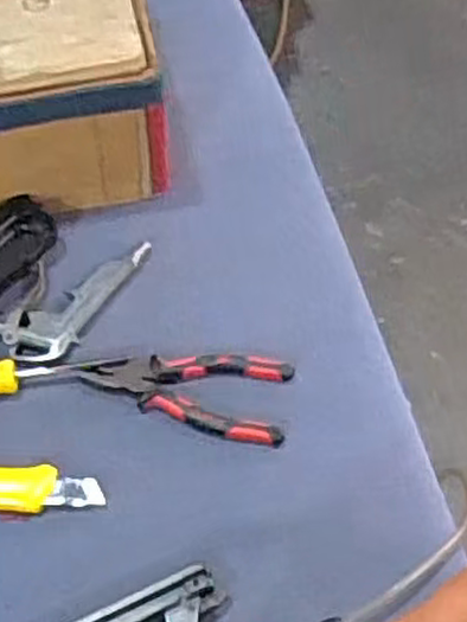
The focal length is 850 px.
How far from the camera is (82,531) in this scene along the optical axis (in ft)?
1.856

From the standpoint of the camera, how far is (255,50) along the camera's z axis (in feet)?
2.795

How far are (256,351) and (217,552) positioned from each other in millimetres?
162

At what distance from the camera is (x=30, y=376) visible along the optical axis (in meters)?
0.628

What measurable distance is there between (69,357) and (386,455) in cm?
24.7

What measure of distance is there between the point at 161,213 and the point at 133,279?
0.073 meters

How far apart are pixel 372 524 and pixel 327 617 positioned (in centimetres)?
7.7

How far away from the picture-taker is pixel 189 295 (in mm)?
672

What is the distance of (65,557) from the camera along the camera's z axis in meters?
0.557

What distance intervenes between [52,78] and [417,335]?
1000mm

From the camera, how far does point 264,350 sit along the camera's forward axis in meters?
0.653

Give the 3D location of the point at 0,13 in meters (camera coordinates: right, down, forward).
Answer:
(-0.170, -0.213, 0.656)

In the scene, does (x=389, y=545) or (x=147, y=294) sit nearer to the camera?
(x=389, y=545)

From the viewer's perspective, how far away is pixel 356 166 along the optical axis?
180.6cm

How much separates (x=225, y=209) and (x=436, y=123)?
4.597 feet

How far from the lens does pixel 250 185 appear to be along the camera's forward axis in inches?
29.68

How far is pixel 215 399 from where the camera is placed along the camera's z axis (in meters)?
0.622

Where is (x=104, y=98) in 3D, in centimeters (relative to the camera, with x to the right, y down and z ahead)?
(-9.2, -14.8, 63.7)

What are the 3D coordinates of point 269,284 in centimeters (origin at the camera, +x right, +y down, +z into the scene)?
(2.9, -1.9, 69.5)

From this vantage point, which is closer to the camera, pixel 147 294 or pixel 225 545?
pixel 225 545

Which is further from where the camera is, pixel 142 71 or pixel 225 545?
pixel 142 71
